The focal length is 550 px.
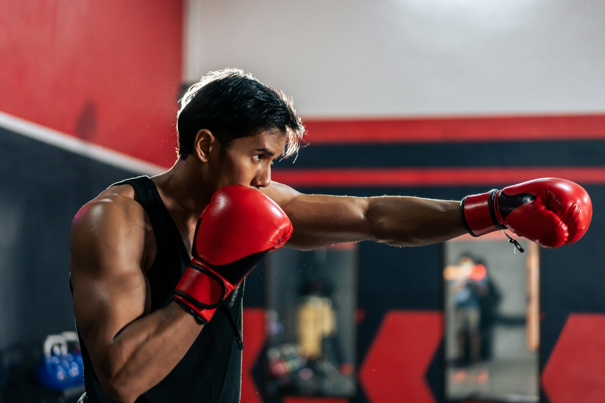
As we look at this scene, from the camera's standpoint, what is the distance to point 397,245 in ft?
5.65

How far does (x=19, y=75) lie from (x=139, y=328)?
86.2 inches

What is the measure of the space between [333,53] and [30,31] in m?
2.54

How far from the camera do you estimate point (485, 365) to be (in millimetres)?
4074

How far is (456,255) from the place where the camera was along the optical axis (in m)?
4.21

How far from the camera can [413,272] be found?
432cm

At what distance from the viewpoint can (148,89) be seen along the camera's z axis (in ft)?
13.8

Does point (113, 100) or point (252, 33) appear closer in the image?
point (113, 100)

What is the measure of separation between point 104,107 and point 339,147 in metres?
1.93

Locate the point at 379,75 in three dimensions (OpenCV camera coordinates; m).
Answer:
(0.65, -1.07, 4.62)

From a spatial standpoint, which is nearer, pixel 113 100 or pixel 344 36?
pixel 113 100

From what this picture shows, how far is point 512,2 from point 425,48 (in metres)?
0.79

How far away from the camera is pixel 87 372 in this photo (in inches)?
55.2

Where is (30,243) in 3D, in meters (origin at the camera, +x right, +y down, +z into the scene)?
(-1.45, 0.22, 2.91)

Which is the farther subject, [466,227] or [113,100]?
[113,100]

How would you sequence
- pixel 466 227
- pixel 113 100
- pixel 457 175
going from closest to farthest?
1. pixel 466 227
2. pixel 113 100
3. pixel 457 175

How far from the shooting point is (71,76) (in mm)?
3240

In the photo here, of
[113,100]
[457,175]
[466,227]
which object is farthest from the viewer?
[457,175]

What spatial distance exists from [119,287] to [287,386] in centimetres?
342

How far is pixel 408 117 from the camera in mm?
4543

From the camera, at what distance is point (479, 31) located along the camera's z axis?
179 inches

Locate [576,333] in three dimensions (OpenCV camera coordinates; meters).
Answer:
(2.05, 0.99, 4.09)

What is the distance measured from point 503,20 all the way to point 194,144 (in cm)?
382
